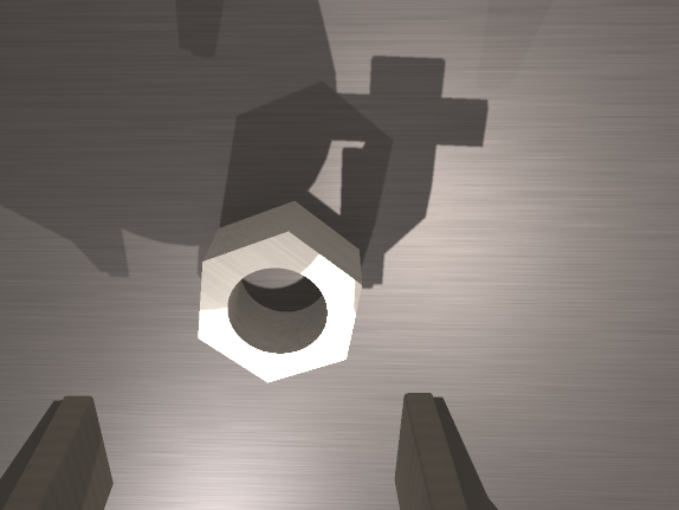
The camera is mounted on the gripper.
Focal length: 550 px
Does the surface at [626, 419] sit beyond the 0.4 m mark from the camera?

No

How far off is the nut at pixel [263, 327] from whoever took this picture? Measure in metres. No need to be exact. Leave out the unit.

0.15

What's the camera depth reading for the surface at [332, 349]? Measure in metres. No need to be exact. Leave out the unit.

0.14

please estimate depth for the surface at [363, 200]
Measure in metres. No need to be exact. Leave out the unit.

0.15

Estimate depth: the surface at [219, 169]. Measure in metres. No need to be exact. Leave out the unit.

0.14

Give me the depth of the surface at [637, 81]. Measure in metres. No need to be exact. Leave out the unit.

0.13

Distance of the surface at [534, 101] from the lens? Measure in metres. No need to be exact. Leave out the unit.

0.13

